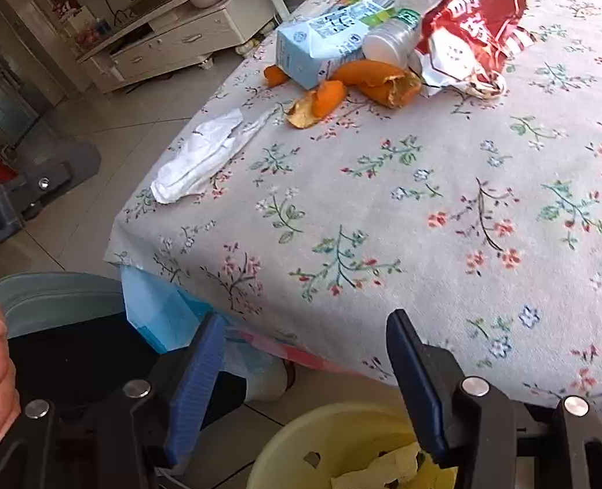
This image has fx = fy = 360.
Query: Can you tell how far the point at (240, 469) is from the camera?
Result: It's 55.2 centimeters away.
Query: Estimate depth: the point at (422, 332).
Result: Roughly 14.7 centimeters.
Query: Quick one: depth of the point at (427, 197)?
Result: I'd say 18.5 centimeters.
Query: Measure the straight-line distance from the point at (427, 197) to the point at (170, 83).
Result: roughly 196.0 centimeters
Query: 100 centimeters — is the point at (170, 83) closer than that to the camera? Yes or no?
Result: No.
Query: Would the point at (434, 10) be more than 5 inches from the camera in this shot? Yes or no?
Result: Yes.
